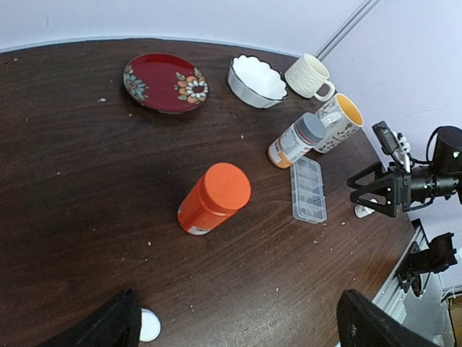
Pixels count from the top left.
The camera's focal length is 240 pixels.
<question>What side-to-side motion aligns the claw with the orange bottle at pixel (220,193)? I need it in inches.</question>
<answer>Left 0.7 inches.</answer>
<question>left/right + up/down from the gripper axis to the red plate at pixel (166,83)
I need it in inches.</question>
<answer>Left 5.2 inches / up 3.2 inches.</answer>
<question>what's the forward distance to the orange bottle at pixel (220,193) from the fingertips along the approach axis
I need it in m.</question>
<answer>0.146 meters.</answer>
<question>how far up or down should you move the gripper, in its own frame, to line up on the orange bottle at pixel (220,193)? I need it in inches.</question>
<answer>Down 0.8 inches.</answer>
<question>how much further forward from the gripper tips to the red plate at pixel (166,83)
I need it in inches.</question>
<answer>14.7 inches.</answer>
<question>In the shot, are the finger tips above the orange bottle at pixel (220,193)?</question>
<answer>No.</answer>
